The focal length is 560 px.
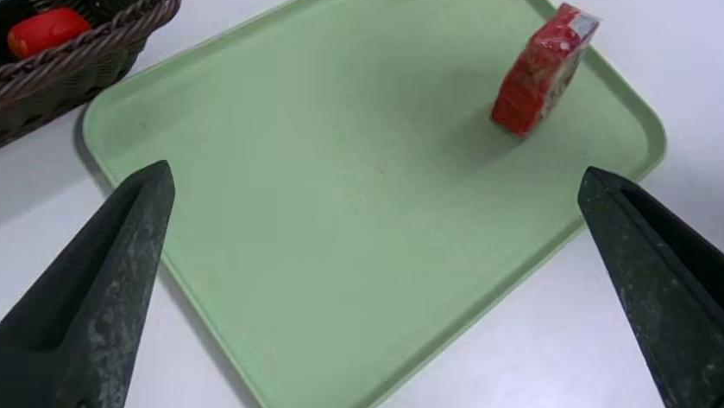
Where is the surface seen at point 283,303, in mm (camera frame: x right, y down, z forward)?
(-50, 62, 348)

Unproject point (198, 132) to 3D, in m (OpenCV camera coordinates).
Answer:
(-0.113, -0.049, 0.377)

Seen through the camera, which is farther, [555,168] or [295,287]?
[555,168]

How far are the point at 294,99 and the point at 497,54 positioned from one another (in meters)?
0.176

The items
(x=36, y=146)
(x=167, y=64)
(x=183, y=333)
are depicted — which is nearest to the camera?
(x=183, y=333)

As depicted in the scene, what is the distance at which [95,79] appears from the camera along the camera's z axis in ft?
1.120

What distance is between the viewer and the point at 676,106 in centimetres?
48.6

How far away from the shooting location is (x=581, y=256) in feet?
1.345

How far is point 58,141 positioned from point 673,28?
52.7 centimetres

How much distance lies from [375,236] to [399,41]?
0.545ft

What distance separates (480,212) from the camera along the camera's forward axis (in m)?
0.403

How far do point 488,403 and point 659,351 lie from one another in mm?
278

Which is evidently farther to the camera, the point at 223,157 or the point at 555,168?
the point at 555,168

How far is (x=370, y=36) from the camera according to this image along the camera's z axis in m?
0.439

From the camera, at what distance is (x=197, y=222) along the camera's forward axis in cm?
35.4

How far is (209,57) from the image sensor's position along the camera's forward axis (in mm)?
401

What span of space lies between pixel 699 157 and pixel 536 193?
0.523ft

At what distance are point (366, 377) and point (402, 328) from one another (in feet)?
0.128

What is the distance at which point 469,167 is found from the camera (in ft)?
1.361

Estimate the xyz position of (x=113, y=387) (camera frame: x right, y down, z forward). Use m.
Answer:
(-0.040, 0.029, 0.087)

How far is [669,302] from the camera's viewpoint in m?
0.095

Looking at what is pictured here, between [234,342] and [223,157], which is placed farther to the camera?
[223,157]

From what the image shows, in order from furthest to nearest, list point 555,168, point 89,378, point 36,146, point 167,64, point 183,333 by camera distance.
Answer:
1. point 555,168
2. point 167,64
3. point 36,146
4. point 183,333
5. point 89,378
